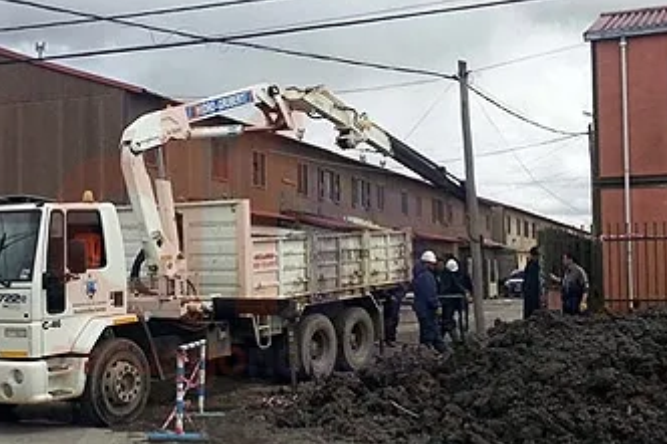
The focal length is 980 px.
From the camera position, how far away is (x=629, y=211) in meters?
21.7

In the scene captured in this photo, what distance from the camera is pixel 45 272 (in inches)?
416

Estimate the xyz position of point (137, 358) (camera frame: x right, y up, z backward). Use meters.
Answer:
(-2.34, -1.64, -11.56)

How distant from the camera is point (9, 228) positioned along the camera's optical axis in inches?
428

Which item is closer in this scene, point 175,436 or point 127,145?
point 175,436

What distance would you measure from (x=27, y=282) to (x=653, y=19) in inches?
634

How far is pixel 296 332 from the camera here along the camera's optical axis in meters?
14.9

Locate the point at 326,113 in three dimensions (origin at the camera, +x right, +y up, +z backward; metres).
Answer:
(-0.12, 1.75, -15.96)

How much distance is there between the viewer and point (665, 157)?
21.4 m

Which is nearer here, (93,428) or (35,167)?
(93,428)

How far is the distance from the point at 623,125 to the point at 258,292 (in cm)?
1099

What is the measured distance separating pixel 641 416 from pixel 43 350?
6063 mm

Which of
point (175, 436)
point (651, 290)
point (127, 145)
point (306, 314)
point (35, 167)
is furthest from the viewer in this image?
point (35, 167)

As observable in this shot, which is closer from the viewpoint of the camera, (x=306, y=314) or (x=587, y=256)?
(x=306, y=314)

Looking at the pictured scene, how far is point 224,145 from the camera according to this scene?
33024mm

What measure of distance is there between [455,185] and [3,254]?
14001 millimetres

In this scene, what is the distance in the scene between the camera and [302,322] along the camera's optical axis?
15138 mm

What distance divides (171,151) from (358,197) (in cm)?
1724

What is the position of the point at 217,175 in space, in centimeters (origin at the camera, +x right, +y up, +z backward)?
(-383, 153, -3230)

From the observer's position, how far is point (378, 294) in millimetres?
18163

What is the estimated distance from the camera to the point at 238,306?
44.9 ft

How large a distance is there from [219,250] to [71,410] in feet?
10.7

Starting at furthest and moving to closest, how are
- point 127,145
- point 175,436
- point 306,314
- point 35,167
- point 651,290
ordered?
point 35,167
point 651,290
point 306,314
point 127,145
point 175,436
